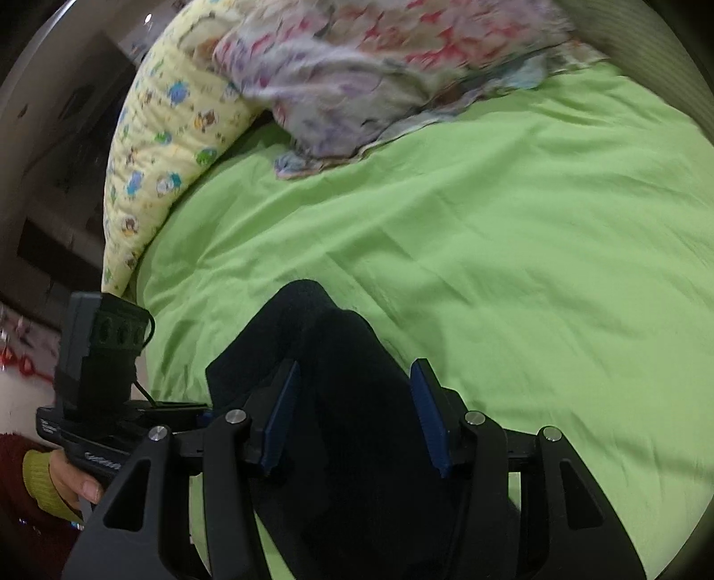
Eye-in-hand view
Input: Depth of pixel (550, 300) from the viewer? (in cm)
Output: Approximately 12.3 cm.
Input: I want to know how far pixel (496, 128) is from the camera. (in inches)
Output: Maybe 6.3 in.
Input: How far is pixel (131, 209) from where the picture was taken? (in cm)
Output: The depth is 22.8 cm.
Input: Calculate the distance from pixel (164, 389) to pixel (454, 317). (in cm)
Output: Straight line: 27.9 cm.
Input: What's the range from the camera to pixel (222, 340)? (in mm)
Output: Around 211 mm.
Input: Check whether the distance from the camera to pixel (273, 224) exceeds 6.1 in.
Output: yes
